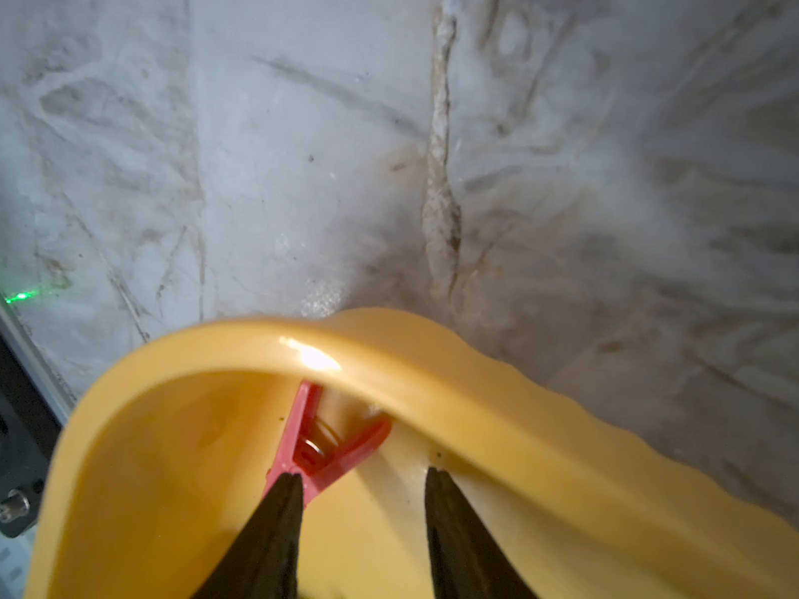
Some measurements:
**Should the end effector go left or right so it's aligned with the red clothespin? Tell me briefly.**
Left, judging by the image.

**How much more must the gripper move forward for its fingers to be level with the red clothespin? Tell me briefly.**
0.012 metres.

